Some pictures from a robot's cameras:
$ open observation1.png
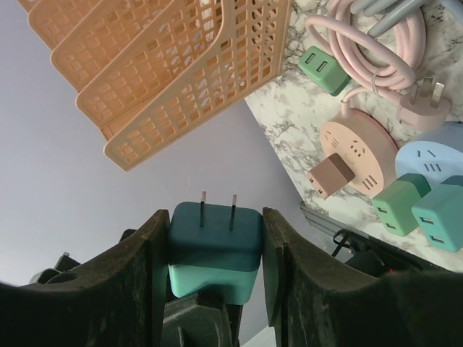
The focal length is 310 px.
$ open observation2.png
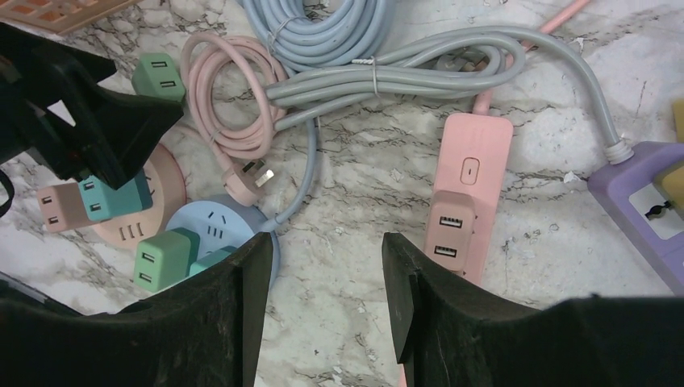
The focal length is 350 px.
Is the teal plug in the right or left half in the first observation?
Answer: Right
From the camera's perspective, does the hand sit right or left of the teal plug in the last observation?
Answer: Right
